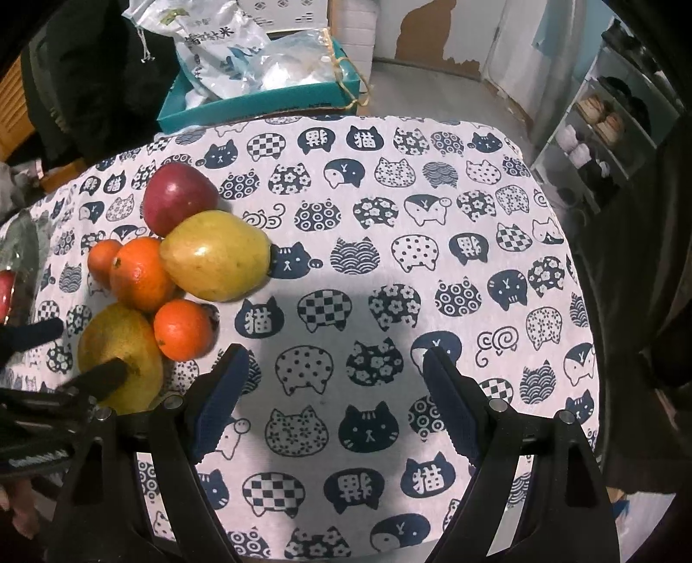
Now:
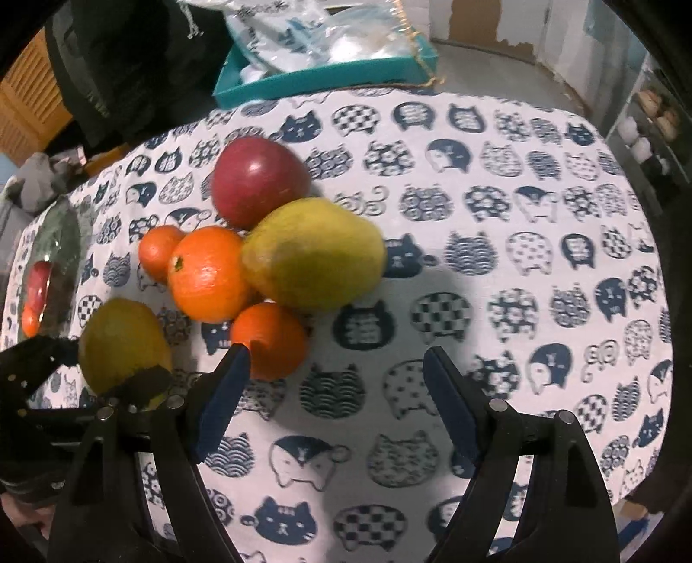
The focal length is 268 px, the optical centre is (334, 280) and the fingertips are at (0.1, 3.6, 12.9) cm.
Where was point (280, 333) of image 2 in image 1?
[188, 324]
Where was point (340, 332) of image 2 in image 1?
[240, 324]
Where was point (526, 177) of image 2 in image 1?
[419, 186]
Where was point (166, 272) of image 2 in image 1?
[109, 279]
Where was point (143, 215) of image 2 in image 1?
[93, 230]
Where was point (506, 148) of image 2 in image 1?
[401, 162]
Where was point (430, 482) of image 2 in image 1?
[322, 454]
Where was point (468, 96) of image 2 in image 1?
[371, 117]
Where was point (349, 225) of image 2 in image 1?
[236, 231]
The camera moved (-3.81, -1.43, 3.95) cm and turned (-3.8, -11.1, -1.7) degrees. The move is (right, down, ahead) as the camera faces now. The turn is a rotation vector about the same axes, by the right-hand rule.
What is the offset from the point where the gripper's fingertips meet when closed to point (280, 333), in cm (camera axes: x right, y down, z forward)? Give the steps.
Match in image 1: (188, 324)
Lens distortion: too large to triangulate
Depth by eye ≈ 13.6 cm
Right of the camera = (x - centre x) × depth / focal length = (280 - 334) × 13.6 / 268 = -2.7 cm
Down from the camera = (y - centre y) × depth / focal length = (333 - 280) × 13.6 / 268 = 2.7 cm
Offset = (right, down, depth) - fingertips = (-2.7, 2.7, 13.6) - (0.1, 3.6, 12.9) = (-2.8, -0.9, 0.7) cm
Between the fingers? maybe
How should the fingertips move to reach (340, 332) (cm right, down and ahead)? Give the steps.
Match in image 1: (240, 324)
Lens distortion: too large to triangulate
Depth by eye ≈ 16.9 cm
Right of the camera = (x - centre x) × depth / focal length = (340 - 334) × 16.9 / 268 = 0.4 cm
Down from the camera = (y - centre y) × depth / focal length = (332 - 280) × 16.9 / 268 = 3.3 cm
Offset = (right, down, depth) - fingertips = (0.4, 3.3, 16.9) - (0.1, 3.6, 12.9) = (0.3, -0.3, 4.0) cm
Between the fingers? no
